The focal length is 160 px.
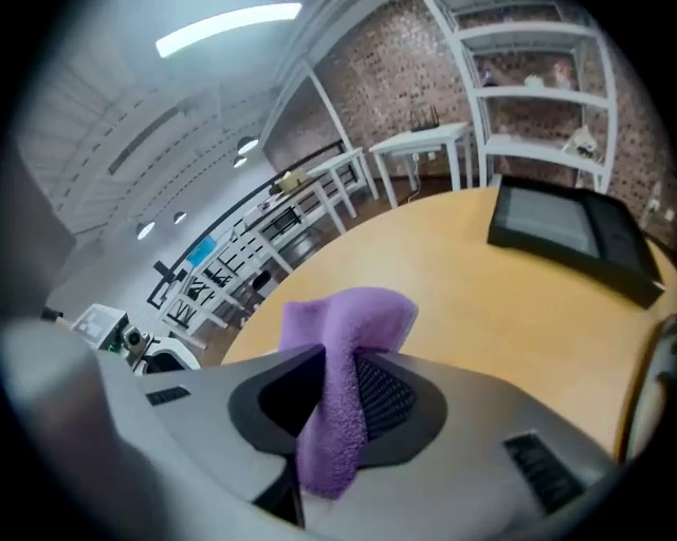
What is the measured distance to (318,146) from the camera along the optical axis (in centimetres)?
297.6

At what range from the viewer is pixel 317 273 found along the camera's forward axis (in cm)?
34.0

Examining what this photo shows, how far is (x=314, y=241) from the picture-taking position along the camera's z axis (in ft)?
7.107

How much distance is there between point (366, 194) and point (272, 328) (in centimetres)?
261.3

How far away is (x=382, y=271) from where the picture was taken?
25.7cm

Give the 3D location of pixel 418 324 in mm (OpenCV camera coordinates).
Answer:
(94, 68, 169)

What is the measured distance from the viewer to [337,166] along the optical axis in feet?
5.557

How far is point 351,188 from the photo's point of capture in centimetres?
279.6

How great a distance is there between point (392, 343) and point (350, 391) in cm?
4.6

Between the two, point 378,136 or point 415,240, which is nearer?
point 415,240

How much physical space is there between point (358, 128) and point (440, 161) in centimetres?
146.0

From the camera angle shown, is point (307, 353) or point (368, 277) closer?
point (307, 353)

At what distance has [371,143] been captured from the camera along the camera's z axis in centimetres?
219.4

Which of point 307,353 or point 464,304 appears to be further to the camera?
point 464,304

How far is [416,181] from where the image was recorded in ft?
6.142

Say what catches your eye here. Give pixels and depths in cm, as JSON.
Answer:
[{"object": "purple cloth", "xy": [355, 318], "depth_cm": 10.3}]

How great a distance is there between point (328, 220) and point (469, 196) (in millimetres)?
2269

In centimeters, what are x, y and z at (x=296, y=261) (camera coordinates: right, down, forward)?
(-53.8, -6.8, 202.9)
